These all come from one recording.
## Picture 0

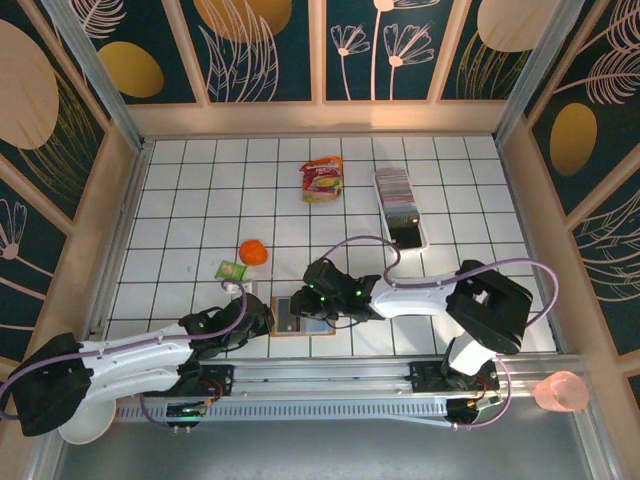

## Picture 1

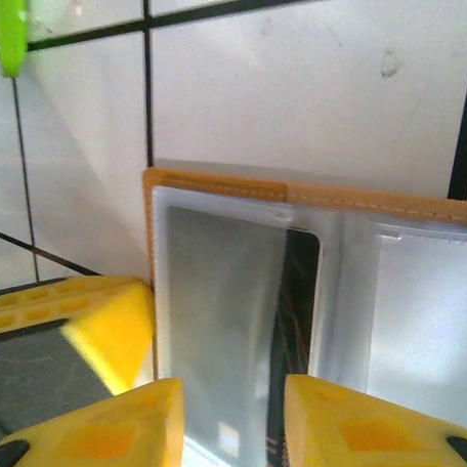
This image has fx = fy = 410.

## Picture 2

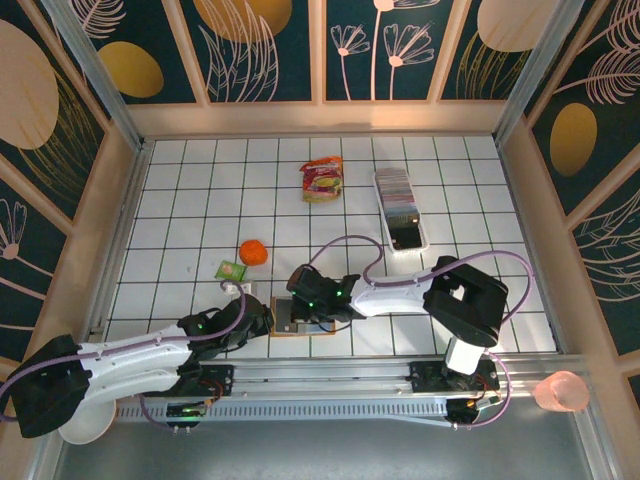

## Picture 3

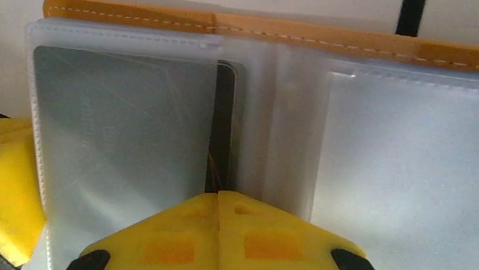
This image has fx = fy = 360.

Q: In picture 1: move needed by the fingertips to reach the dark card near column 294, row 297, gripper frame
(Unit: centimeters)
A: 1.7 right, 1.3 up, 2.3 forward
